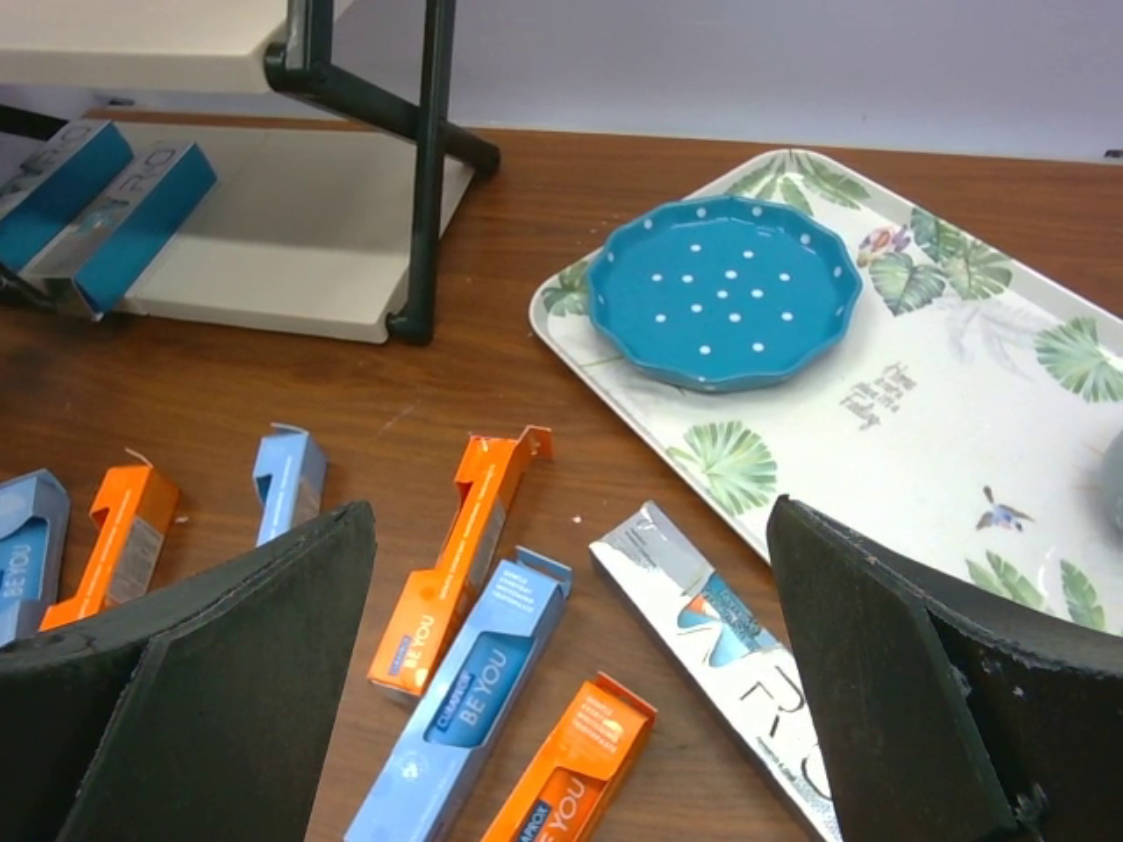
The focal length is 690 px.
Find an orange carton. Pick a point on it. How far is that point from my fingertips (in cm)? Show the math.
Where the fingertips would meet: pixel (568, 515), depth ≈ 14.9 cm
Orange carton: pixel (439, 597), depth ≈ 38.1 cm
Ahead = object depth - fingertip depth = 38.1 - 14.9 = 23.2 cm
Right of the fingertips ≈ -7.4 cm
Down from the fingertips ≈ 7.3 cm
Distance = √(ahead² + right² + down²) = √(23.2² + (-7.4)² + 7.3²) = 25.4 cm
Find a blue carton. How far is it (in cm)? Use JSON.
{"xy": [418, 793], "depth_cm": 32.9}
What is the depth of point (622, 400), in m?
0.480
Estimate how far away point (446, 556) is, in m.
0.393
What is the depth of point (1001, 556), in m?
0.391
